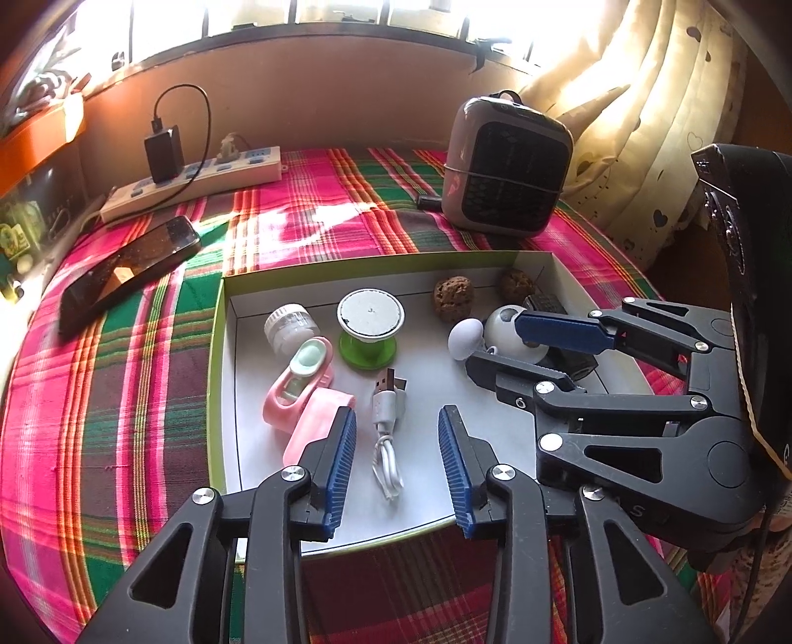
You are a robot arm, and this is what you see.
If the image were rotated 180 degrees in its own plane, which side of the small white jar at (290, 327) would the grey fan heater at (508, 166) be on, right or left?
Left.

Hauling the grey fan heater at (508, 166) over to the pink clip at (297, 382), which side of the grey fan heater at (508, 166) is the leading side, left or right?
Left.

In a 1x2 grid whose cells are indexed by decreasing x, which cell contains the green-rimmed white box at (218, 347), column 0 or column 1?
Column 1.

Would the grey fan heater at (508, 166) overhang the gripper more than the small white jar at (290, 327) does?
Yes.

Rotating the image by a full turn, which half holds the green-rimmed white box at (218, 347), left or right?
Left.

